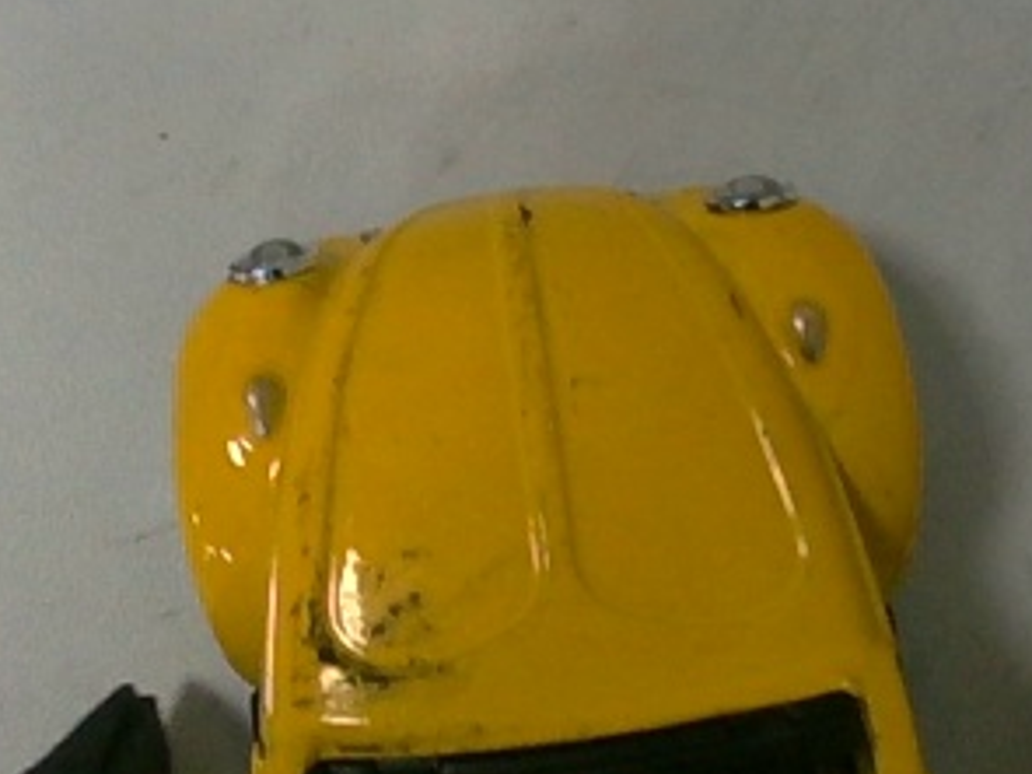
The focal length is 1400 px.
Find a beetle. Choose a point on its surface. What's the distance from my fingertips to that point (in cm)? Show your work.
Where the fingertips would meet: pixel (575, 708), depth ≈ 10.0 cm
Beetle: pixel (571, 555), depth ≈ 8.2 cm
Forward = object depth - fingertip depth = 8.2 - 10.0 = -1.8 cm
Right of the fingertips ≈ -0.2 cm
Down from the fingertips ≈ -1.3 cm
Distance = √(forward² + right² + down²) = √((-1.8)² + (-0.2)² + (-1.3)²) = 2.2 cm
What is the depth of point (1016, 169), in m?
0.108
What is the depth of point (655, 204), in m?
0.094
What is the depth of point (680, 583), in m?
0.082
